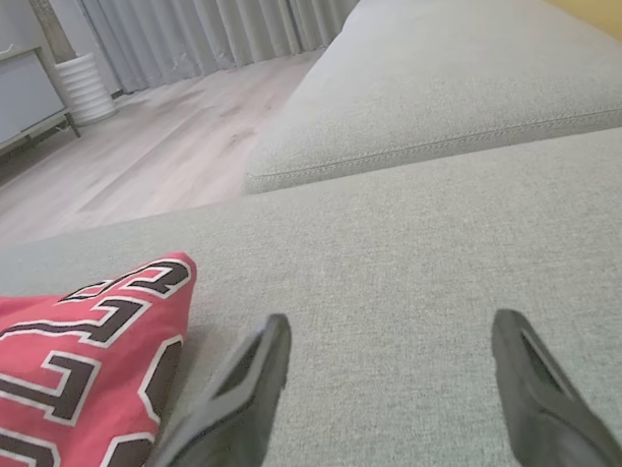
1. The surface at (502, 42) or the surface at (601, 112): which one is nearer the camera?
surface at (601, 112)
2. Less than 1 m from the camera: is that where the surface at (38, 159) is? True or false?
false
3. The surface at (400, 212) further away than the surface at (98, 28)? True or false?
false
4. Straight-line distance, the surface at (502, 42) to the surface at (98, 28) in m?
3.785
5. distance from the surface at (223, 83) to the surface at (601, 112) in m?
3.081
6. Looking at this photo, is the surface at (173, 343) farther from the camera than the surface at (223, 83)? True or false?
false
7. What is the true 3D distance from the surface at (173, 343) to the surface at (400, 212) in m?
0.163
